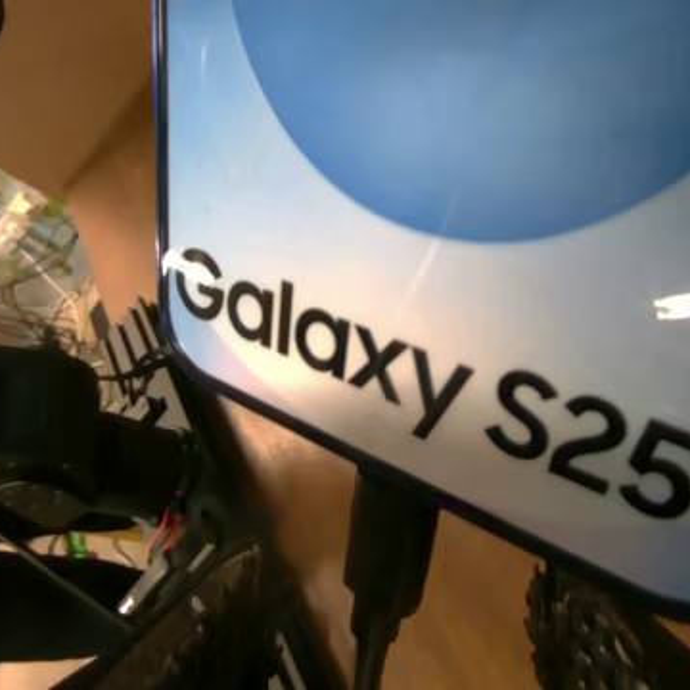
How far off is the phone located at (x=566, y=230) from the hand's fingertips (centimetres)?
6.4

